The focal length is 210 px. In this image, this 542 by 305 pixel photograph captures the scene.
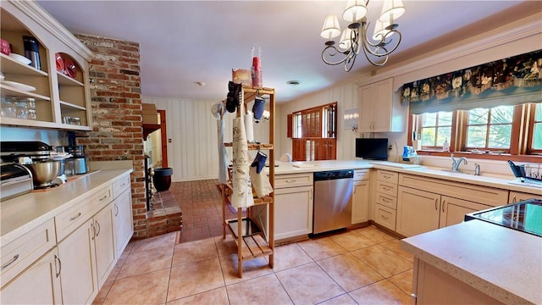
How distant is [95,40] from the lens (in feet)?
7.40

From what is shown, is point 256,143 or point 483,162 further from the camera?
point 483,162

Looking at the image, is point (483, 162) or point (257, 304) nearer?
point (257, 304)

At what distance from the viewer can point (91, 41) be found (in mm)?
2244

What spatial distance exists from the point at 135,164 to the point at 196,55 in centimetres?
160

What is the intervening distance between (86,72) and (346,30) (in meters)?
2.66

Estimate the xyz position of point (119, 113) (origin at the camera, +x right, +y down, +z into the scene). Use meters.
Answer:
(-1.75, -0.45, 2.38)

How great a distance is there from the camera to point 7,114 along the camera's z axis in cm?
144

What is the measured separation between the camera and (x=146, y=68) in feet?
10.6

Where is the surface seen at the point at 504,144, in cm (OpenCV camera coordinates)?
(249, -9, 219)

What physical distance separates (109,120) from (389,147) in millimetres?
3854

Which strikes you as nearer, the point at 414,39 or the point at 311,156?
the point at 414,39

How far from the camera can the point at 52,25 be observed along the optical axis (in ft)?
5.53

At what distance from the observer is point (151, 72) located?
343 cm

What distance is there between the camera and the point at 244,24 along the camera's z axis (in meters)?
2.01

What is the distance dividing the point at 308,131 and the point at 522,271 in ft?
16.2

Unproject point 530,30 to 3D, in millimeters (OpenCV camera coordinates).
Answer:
(2135, -1000, 1692)

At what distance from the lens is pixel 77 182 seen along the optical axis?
5.74ft

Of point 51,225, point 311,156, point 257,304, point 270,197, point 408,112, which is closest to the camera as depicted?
point 51,225

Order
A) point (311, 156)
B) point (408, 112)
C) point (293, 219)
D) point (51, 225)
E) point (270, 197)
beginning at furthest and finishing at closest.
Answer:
point (311, 156) → point (408, 112) → point (293, 219) → point (270, 197) → point (51, 225)

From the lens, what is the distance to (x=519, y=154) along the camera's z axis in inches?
80.9

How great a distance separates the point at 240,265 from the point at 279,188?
0.87 m

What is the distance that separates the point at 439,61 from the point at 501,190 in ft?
4.93
